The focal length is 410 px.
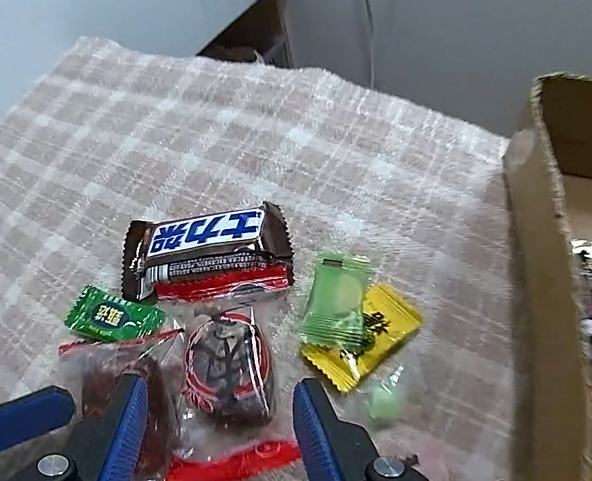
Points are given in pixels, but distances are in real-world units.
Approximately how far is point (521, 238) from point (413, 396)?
8.6 cm

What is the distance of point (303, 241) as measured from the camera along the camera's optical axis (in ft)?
0.626

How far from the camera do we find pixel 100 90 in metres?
0.272

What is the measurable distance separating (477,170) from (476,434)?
129 millimetres

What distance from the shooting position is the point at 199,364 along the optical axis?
0.137m

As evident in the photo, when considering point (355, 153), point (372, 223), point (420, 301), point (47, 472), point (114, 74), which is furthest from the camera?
point (114, 74)

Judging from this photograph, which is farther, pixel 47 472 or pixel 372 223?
pixel 372 223

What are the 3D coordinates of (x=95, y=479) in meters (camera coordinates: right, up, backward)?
(-0.038, -0.047, -0.064)

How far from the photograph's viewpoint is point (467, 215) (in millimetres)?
191

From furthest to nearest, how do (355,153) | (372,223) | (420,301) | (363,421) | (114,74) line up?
(114,74) > (355,153) > (372,223) > (420,301) > (363,421)

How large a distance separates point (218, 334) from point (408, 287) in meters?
0.084

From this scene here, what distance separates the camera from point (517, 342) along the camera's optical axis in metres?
0.158

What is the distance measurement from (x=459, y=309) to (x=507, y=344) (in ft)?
0.089

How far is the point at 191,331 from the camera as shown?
147mm

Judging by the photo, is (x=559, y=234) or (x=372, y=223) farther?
(x=372, y=223)

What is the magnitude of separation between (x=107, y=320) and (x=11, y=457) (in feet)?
0.285

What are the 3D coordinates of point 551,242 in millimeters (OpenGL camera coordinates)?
(92, 2, -127)

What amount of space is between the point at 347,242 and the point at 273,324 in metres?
0.050

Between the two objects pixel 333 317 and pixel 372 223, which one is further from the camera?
pixel 372 223

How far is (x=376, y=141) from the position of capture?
21.8 cm

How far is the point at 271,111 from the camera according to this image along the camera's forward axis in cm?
23.2

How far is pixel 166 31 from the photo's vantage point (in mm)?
434

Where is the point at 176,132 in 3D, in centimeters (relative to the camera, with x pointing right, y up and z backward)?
(-7.0, 6.7, -23.7)
